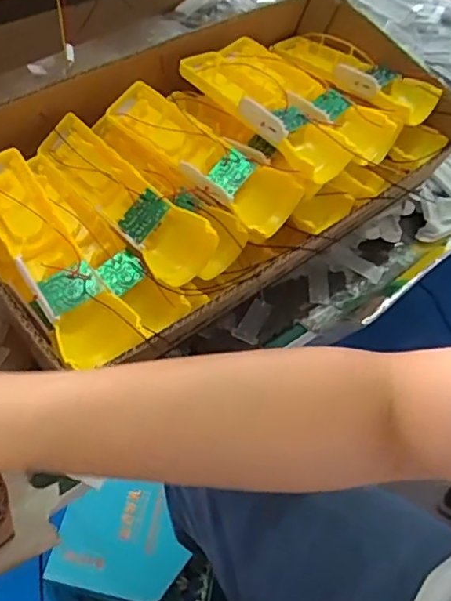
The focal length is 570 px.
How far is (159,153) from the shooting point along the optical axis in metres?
0.447

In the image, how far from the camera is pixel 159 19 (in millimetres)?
650

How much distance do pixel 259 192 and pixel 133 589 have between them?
23.89 inches

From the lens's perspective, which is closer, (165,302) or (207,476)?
(207,476)

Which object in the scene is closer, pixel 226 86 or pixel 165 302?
pixel 165 302

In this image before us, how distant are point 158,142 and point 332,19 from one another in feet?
0.850

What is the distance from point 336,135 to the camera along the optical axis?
1.509 ft

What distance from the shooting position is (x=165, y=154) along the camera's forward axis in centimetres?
44.6

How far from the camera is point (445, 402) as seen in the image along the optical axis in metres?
0.305

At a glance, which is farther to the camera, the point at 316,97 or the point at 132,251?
the point at 316,97

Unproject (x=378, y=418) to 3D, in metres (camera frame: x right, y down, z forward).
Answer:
(0.079, 0.062, 0.315)

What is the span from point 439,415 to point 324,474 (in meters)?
0.069

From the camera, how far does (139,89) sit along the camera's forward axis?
0.459m

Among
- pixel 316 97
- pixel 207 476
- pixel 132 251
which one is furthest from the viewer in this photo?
pixel 316 97

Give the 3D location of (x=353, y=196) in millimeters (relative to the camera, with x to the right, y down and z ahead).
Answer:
(102, -86, 484)

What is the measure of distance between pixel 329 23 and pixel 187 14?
0.616 ft

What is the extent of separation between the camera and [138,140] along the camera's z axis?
0.449 m

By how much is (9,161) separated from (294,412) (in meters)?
0.252

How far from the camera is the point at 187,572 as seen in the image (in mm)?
828

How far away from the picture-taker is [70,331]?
0.353 meters

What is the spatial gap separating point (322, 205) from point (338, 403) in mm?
225

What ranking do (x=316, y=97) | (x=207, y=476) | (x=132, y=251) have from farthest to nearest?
(x=316, y=97), (x=132, y=251), (x=207, y=476)

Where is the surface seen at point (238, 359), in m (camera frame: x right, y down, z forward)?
(0.006, 0.032, 0.319)
